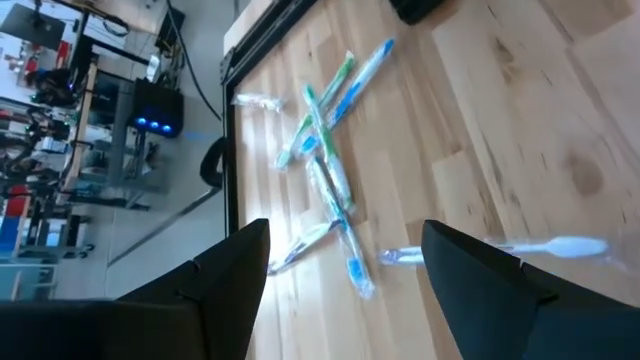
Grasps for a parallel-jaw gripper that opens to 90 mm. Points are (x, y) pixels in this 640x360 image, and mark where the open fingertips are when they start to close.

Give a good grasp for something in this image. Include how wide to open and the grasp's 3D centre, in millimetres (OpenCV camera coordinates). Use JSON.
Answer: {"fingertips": [[349, 280], [375, 267]], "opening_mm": 40, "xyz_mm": [44, 100, 355]}

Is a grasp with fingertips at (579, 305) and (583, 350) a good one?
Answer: No

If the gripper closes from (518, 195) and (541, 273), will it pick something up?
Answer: No

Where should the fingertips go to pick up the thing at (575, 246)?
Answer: [[559, 223], [565, 271]]

